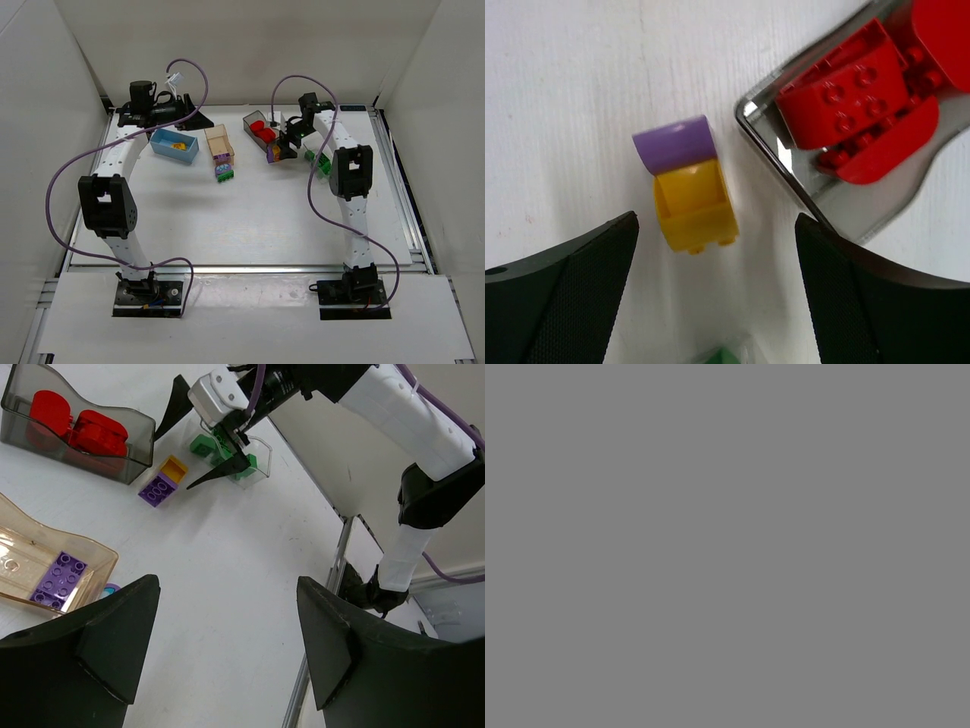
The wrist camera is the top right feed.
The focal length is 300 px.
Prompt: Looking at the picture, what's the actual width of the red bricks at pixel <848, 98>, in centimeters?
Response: I'd estimate 4.1 cm.

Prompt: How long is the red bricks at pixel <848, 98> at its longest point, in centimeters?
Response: Around 6.2 cm long.

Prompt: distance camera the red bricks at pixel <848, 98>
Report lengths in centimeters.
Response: It's about 14.0 cm away.

